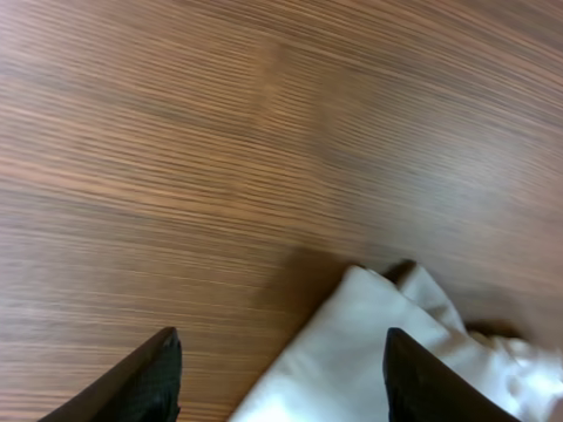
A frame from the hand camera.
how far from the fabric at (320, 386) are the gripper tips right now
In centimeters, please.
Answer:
16.2 cm
